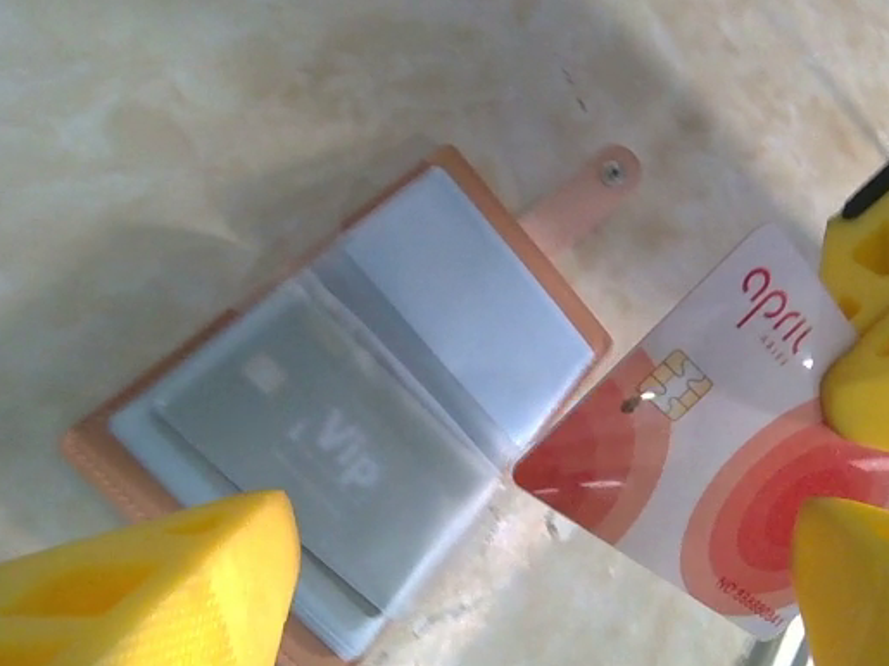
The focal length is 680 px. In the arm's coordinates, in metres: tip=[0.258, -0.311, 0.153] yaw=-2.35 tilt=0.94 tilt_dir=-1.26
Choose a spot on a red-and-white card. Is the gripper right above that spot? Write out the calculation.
Red-and-white card: pixel (732, 458)
Going straight down, the gripper lands at: (308, 523)
Gap right in the image ≈ 0.035 m
Gap up in the image ≈ 0.011 m
Image right, in the arm's axes = (cos(yaw), sin(yaw)) = (cos(-2.35), sin(-2.35)) = (-0.703, -0.711)
Image up, in the arm's axes = (-sin(yaw), cos(yaw)) = (0.711, -0.703)
Move = gap right × image right + gap up × image up = 0.035 × (-0.703, -0.711) + 0.011 × (0.711, -0.703) = (-0.017, -0.033) m
New position = tip + move = (0.258, -0.311) + (-0.017, -0.033) = (0.241, -0.344) m
Distance to move = √((-0.017)² + (-0.033)²) = 0.037 m
Lined up (within 0.02 m)? 0.037 ≥ 0.02, so no
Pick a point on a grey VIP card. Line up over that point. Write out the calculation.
Grey VIP card: pixel (327, 440)
Going straight down, the gripper lands at: (308, 523)
Gap right in the image ≈ 0.002 m
Gap up in the image ≈ 0.023 m
Image right, in the arm's axes = (cos(yaw), sin(yaw)) = (cos(-2.35), sin(-2.35)) = (-0.703, -0.711)
Image up, in the arm's axes = (-sin(yaw), cos(yaw)) = (0.711, -0.703)
Move = gap right × image right + gap up × image up = 0.002 × (-0.703, -0.711) + 0.023 × (0.711, -0.703) = (0.015, -0.018) m
New position = tip + move = (0.258, -0.311) + (0.015, -0.018) = (0.273, -0.329) m
Distance to move = √(0.015² + (-0.018)²) = 0.023 m
Already lined up (within 0.02 m)? 0.023 ≥ 0.02, so no
